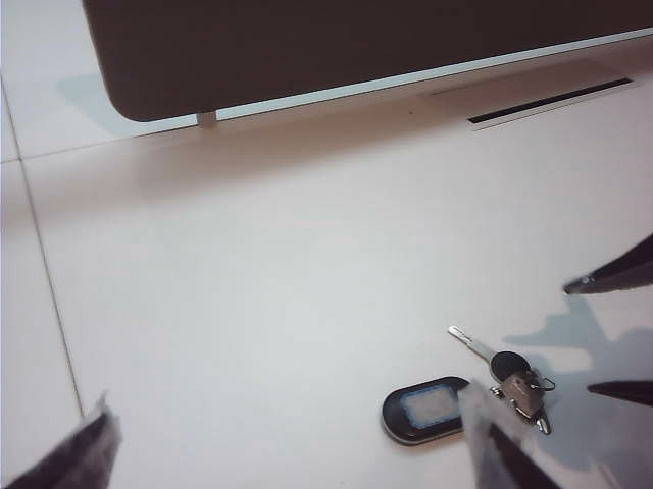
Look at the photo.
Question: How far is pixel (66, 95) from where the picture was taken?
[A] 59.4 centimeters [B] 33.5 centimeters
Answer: [A] 59.4 centimeters

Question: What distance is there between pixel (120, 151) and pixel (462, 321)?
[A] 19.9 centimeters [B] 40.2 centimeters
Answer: [B] 40.2 centimeters

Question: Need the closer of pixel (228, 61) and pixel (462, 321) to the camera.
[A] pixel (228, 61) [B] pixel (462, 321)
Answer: [B] pixel (462, 321)

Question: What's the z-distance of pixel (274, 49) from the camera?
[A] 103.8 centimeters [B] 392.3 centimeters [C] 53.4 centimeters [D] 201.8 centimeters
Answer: [C] 53.4 centimeters

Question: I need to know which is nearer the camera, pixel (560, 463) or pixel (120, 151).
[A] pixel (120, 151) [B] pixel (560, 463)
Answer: [B] pixel (560, 463)

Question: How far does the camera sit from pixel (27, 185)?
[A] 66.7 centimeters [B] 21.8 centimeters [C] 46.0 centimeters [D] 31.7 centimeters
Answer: [C] 46.0 centimeters

